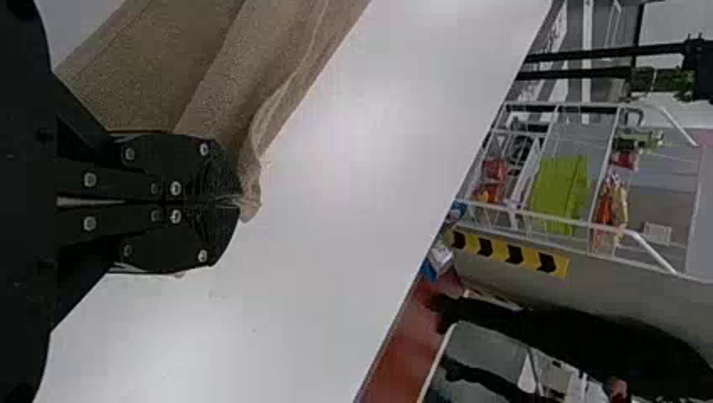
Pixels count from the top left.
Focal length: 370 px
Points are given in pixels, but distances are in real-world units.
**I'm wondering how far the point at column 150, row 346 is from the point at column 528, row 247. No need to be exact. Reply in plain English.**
Roughly 89 inches in a straight line.

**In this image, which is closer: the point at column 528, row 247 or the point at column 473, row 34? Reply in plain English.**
Closer: the point at column 473, row 34

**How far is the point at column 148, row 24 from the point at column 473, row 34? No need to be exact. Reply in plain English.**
I'd say 21 inches.

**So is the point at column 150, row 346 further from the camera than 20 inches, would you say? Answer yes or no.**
no

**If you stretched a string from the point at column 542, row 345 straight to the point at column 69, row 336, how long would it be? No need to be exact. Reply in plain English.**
Around 106 inches, point to point.

